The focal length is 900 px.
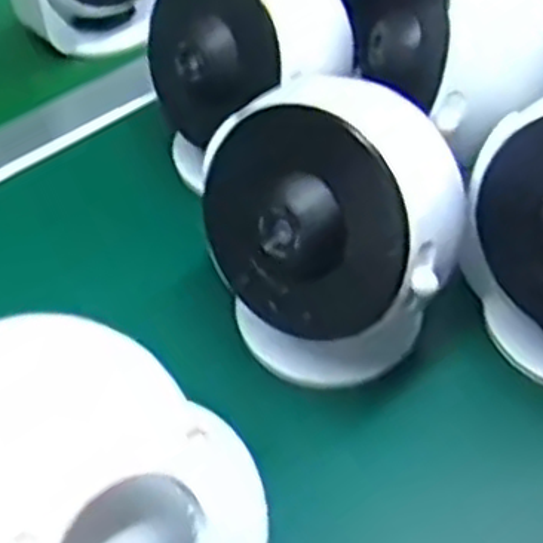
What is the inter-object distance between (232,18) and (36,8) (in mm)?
191

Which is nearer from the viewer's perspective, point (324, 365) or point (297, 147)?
point (297, 147)

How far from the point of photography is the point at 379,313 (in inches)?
13.98

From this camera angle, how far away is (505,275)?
15.40 inches

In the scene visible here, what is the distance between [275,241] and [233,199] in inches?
1.32

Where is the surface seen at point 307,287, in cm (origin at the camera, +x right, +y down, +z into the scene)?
(1.5, 0.6, 36.8)

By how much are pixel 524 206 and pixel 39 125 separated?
1.362ft

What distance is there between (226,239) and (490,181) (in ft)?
0.375

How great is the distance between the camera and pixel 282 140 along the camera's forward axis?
35.6 cm

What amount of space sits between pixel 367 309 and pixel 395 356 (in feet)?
0.181

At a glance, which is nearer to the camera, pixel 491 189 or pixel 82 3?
pixel 491 189

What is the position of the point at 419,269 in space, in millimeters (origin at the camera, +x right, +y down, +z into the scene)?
(56, -1, 346)

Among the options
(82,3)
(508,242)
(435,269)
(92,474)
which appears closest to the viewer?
(92,474)

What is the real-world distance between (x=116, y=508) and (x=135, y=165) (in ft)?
0.887

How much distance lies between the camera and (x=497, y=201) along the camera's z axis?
0.380 metres

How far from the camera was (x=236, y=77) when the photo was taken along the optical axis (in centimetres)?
42.1

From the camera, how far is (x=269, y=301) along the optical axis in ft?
1.256

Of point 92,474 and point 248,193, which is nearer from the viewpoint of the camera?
point 92,474

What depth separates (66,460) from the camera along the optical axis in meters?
0.271

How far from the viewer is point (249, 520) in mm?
276

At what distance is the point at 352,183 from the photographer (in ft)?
1.123

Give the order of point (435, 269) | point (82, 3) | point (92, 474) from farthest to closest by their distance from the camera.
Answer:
point (82, 3)
point (435, 269)
point (92, 474)

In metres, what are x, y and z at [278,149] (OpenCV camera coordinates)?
(0.003, -0.049, 0.359)
